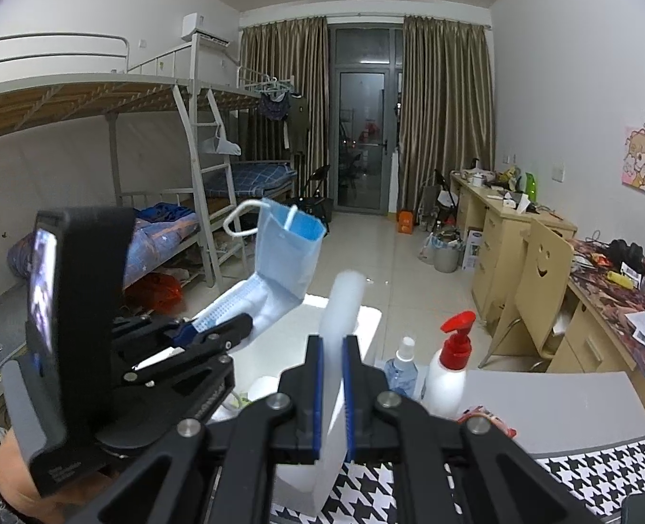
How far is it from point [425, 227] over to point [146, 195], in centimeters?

Around 290.9 cm.

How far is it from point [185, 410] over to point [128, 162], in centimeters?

Around 277.9 cm.

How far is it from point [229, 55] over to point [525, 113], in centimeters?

Around 360.7 cm.

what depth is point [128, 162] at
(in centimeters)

About 209.1 cm.

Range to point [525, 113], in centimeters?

Close to 197.1 cm.

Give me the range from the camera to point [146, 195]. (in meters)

I'd estimate 1.973 m.

